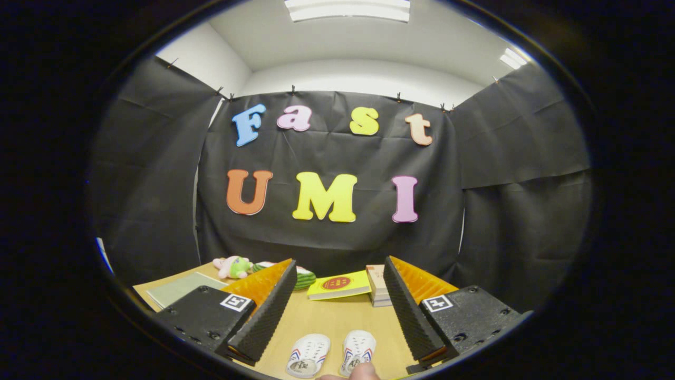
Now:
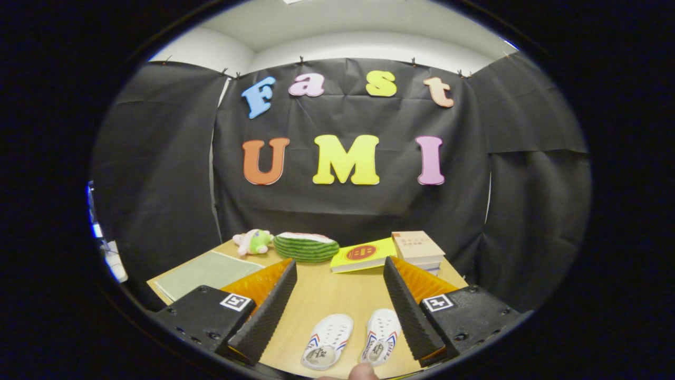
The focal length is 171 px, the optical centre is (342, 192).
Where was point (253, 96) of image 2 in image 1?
[242, 123]
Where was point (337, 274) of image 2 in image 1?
[314, 301]
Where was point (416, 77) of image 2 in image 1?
[398, 114]
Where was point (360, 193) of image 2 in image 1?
[337, 229]
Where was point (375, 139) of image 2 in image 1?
[354, 179]
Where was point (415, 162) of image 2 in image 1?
[390, 201]
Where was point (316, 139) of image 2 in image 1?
[298, 175]
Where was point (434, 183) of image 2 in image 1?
[408, 220]
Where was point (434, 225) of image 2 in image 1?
[407, 258]
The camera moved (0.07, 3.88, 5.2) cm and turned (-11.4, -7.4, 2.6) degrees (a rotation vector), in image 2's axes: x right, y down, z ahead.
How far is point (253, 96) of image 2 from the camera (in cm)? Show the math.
Same point in image 1: (242, 123)
Lens distortion: too large to triangulate
Depth: about 84.4 cm
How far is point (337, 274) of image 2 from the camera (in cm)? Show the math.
Same point in image 1: (314, 301)
Lens distortion: too large to triangulate
Depth: about 59.6 cm
